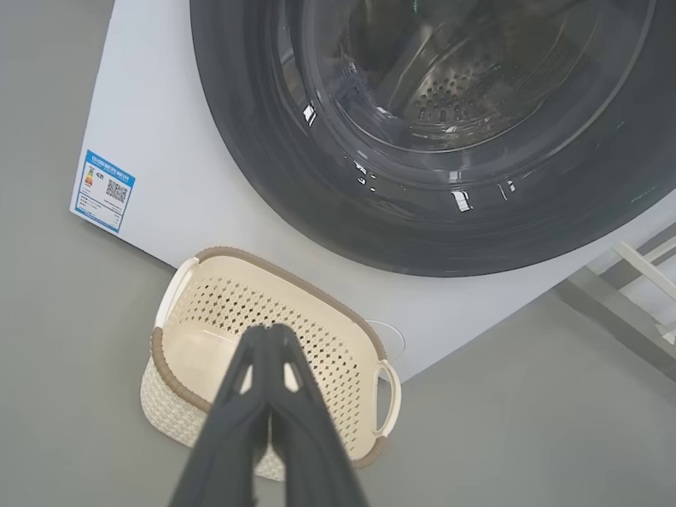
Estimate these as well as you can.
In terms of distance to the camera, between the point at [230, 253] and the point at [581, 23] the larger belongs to the point at [230, 253].
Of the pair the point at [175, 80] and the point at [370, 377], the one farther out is the point at [370, 377].
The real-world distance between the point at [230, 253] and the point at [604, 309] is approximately 139 centimetres.
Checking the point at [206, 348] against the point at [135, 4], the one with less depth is the point at [135, 4].
